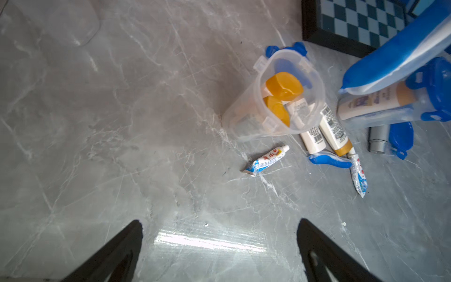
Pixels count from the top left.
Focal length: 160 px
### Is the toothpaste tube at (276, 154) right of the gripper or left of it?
Right for the toothpaste tube at (276, 154).

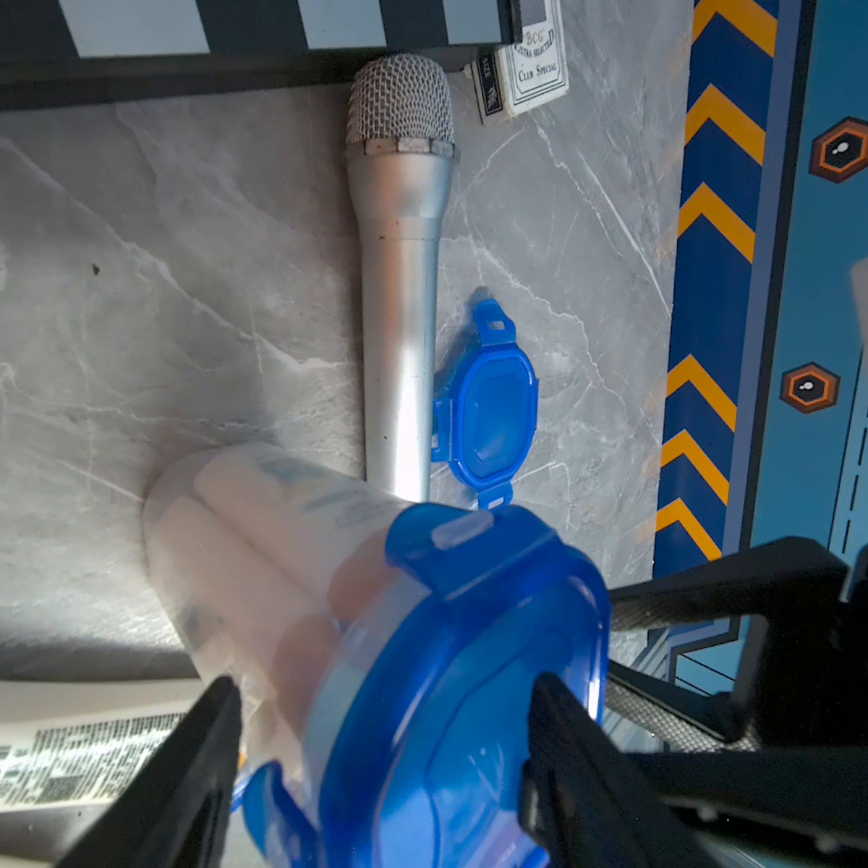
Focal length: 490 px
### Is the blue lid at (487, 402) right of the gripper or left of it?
Right for the blue lid at (487, 402).

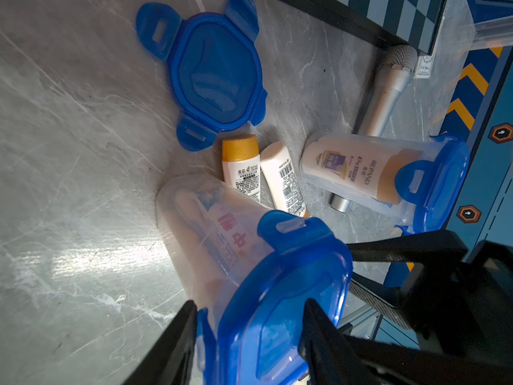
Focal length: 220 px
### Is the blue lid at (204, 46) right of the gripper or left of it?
Left for the blue lid at (204, 46).

